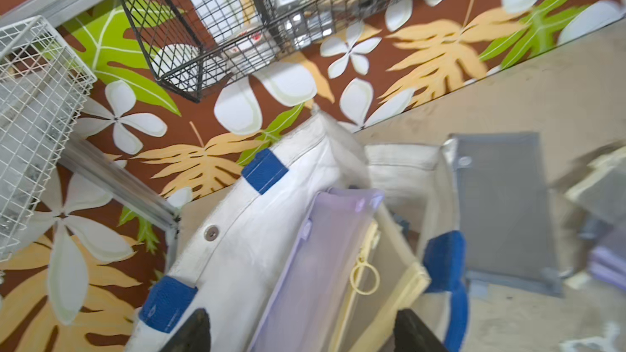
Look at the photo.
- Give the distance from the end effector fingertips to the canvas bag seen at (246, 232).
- 21.9cm
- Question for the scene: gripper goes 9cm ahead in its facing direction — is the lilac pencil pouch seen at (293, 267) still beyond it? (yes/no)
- yes
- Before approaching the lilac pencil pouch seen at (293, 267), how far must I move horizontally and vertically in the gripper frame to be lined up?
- left by 1.0cm; down by 13.9cm
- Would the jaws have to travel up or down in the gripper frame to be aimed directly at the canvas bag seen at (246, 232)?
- down
